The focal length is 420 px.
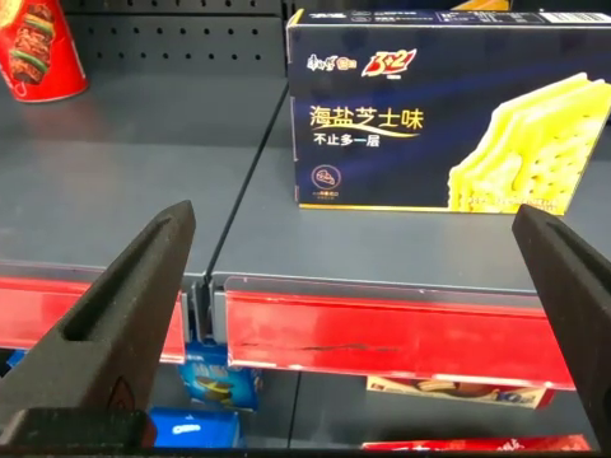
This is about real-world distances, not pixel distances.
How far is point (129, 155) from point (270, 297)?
183mm

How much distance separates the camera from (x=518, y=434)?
53.7 cm

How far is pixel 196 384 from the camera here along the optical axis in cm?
55.9

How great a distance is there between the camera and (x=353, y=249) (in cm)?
23.2

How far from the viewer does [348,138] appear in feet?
0.751

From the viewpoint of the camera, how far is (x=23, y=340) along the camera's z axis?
24.1 centimetres

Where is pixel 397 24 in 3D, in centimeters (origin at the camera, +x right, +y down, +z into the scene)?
(4.3, -9.6, 19.2)

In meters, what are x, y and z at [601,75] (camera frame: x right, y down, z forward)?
(0.143, -0.074, 0.193)

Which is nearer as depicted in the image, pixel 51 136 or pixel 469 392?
pixel 51 136

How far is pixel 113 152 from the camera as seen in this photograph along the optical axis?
0.328m

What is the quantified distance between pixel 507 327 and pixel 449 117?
0.111 metres

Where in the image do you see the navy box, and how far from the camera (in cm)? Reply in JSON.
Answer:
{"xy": [451, 108], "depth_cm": 21.2}

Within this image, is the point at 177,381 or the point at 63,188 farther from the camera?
the point at 177,381

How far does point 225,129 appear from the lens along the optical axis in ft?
1.158

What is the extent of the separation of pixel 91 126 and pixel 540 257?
1.204 ft

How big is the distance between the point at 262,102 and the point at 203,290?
0.225 metres

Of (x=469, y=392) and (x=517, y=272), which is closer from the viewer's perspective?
(x=517, y=272)

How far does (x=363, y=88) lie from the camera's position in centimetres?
21.1
